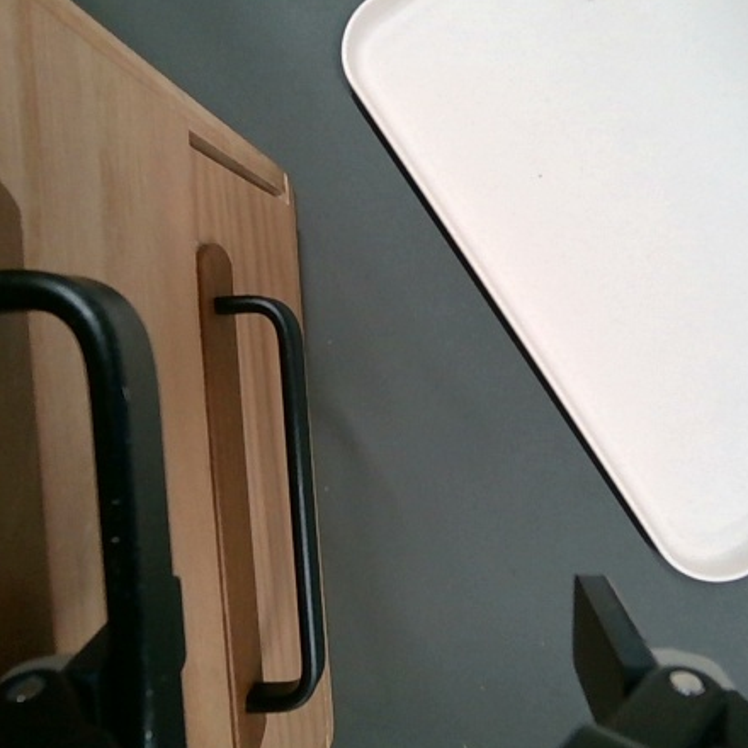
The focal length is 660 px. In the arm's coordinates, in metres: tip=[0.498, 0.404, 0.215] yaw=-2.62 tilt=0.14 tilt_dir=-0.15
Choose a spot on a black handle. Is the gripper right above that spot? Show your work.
Black handle: at (272, 697)
Going straight down, the gripper lands at: (443, 438)
Error right in the image ≈ -0.060 m
Error up in the image ≈ -0.084 m
Image right, in the arm's axes = (cos(yaw), sin(yaw)) = (cos(-2.62), sin(-2.62)) = (-0.867, -0.498)
Image up, in the arm's axes = (-sin(yaw), cos(yaw)) = (0.498, -0.867)
Move = error right × image right + error up × image up = -0.060 × (-0.867, -0.498) + (-0.084) × (0.498, -0.867) = (0.010, 0.103) m
Goal = tip + move = (0.498, 0.404) + (0.010, 0.103) = (0.508, 0.507) m
Distance to move = √(0.010² + 0.103²) = 0.103 m
Lined up (within 0.02 m)? 0.103 ≥ 0.02, so no
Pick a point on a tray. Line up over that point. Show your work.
Tray: at (680, 158)
Going straight down, the gripper lands at: (443, 438)
Error right in the image ≈ 0.133 m
Error up in the image ≈ 0.153 m
Image right, in the arm's axes = (cos(yaw), sin(yaw)) = (cos(-2.62), sin(-2.62)) = (-0.867, -0.498)
Image up, in the arm's axes = (-sin(yaw), cos(yaw)) = (0.498, -0.867)
Move = error right × image right + error up × image up = 0.133 × (-0.867, -0.498) + 0.153 × (0.498, -0.867) = (-0.039, -0.199) m
Goal = tip + move = (0.498, 0.404) + (-0.039, -0.199) = (0.459, 0.205) m
Distance to move = √((-0.039)² + (-0.199)²) = 0.203 m
Lined up before the move (within 0.02 m)? 0.203 ≥ 0.02, so no
